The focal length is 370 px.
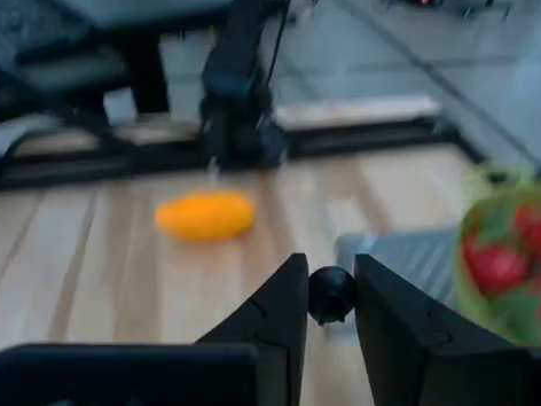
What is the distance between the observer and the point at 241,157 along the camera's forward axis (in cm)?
57.3

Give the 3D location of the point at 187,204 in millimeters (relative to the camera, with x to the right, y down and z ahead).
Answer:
(-97, 2, 450)

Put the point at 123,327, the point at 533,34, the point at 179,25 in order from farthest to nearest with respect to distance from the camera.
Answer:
the point at 533,34 → the point at 179,25 → the point at 123,327

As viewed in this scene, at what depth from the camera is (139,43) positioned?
0.738 m

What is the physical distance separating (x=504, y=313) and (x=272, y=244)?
0.321m

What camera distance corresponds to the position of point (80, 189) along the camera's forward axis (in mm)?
551

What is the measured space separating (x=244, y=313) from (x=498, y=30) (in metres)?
4.741

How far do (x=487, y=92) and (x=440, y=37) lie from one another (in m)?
1.186

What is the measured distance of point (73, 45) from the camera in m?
0.737

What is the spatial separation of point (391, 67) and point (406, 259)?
310.4 centimetres

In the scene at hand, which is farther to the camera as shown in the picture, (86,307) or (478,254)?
(86,307)

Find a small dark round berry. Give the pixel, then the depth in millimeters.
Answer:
(330,295), 101 millimeters

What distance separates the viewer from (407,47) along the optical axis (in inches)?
131.51

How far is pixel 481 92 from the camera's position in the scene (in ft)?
8.779

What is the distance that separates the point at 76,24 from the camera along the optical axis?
0.758m

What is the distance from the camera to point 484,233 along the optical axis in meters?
0.194

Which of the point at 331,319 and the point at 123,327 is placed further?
the point at 123,327

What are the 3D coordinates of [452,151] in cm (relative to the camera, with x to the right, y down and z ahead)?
(31.0, -8.7, 61.6)
